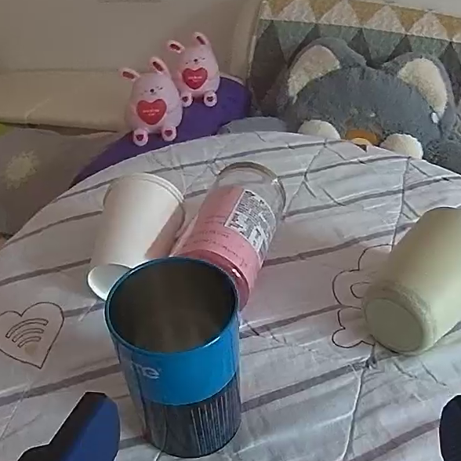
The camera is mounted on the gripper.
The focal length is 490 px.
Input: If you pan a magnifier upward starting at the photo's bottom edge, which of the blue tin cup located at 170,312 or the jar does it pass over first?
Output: the blue tin cup
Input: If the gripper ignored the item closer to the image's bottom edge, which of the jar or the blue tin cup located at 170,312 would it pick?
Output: the jar
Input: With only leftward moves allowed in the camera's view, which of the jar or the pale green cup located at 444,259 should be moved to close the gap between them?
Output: the pale green cup
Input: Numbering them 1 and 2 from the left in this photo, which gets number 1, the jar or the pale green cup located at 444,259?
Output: the jar
